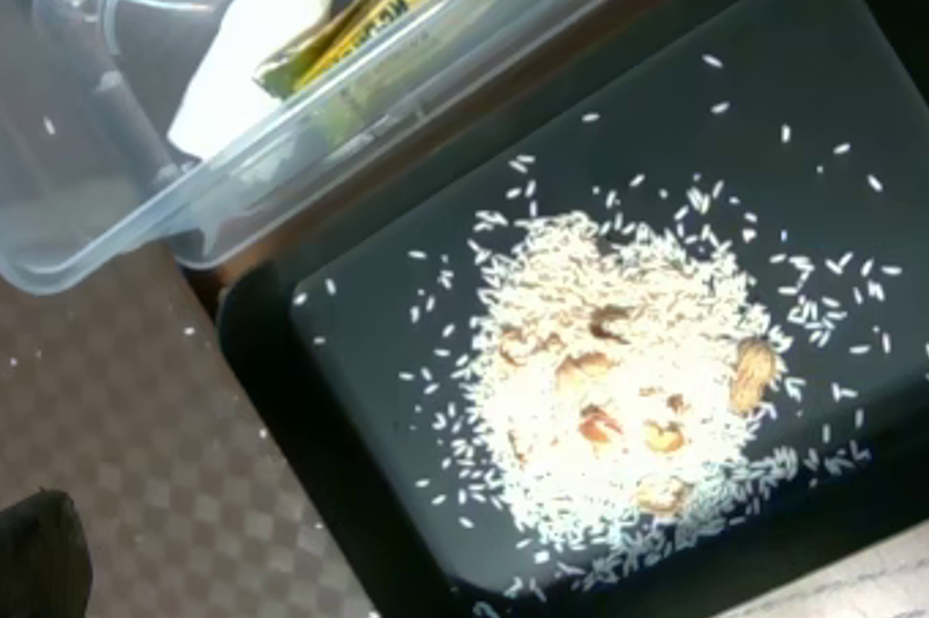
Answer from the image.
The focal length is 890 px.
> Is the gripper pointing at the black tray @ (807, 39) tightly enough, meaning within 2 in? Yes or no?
no
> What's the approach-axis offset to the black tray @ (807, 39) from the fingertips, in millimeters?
238 mm
